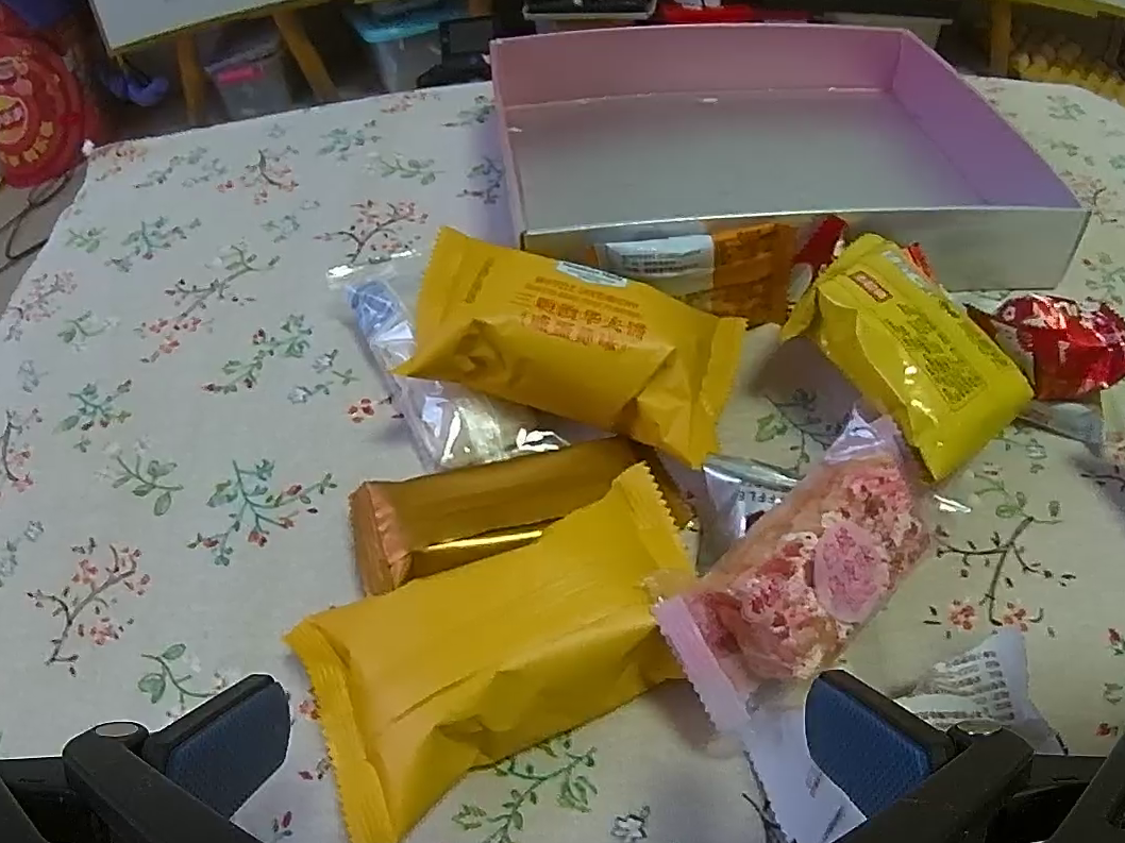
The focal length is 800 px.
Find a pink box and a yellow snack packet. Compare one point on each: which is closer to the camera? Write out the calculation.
Pink box: pixel (662, 127), depth ≈ 39.0 cm
Yellow snack packet: pixel (561, 338), depth ≈ 23.9 cm
Depths: 23.9 < 39.0
Answer: yellow snack packet
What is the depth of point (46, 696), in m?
0.226
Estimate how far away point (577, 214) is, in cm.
34.5
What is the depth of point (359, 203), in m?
0.371
